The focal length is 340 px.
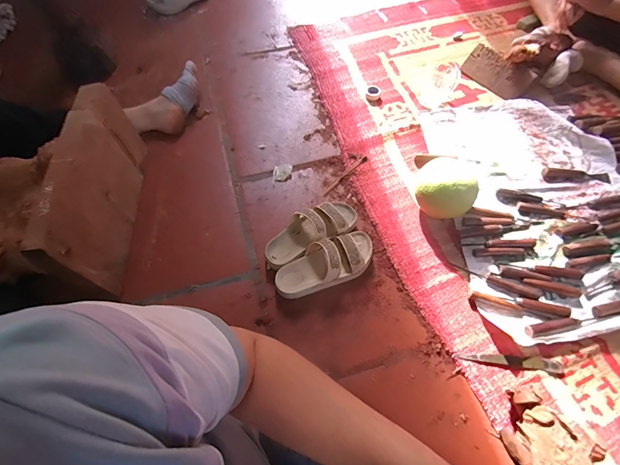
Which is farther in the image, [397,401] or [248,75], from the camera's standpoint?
[248,75]

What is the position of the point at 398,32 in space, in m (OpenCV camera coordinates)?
(0.302, -0.683, 1.160)

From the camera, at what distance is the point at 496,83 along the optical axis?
101.5cm

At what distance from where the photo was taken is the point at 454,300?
71.3cm

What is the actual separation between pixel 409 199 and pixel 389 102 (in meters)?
0.343

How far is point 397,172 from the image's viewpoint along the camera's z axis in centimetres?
88.1

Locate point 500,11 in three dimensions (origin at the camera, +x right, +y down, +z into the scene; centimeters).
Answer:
(68.0, -78.7, 121.1)

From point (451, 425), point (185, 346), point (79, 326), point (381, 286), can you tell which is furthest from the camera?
point (381, 286)

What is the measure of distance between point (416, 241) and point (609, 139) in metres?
0.629

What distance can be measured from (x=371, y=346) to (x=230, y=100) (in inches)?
31.04

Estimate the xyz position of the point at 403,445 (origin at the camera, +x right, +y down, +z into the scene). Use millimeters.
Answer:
(75, 170, 271)

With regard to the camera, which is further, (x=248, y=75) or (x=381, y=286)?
(x=248, y=75)

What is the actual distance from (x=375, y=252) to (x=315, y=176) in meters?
0.256

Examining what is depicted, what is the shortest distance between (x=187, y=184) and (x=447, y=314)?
672 mm

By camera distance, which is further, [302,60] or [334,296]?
[302,60]

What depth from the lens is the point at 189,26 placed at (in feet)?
3.792

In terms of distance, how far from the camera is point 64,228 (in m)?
0.585

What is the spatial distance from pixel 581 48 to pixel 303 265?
113.3 centimetres

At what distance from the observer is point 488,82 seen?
1025mm

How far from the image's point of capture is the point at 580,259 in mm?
740

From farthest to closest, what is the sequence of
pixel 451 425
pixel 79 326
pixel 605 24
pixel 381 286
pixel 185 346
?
pixel 605 24
pixel 381 286
pixel 451 425
pixel 185 346
pixel 79 326

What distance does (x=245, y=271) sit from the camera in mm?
751

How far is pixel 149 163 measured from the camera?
86.4cm
